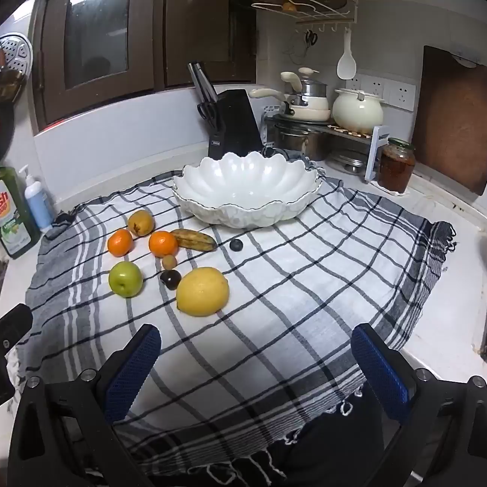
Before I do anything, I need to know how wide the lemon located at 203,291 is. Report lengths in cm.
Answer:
6.0
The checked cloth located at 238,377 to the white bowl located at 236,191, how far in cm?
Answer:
39.2
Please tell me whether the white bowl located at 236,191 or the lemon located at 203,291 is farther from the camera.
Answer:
white bowl
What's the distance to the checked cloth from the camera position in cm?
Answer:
21.3
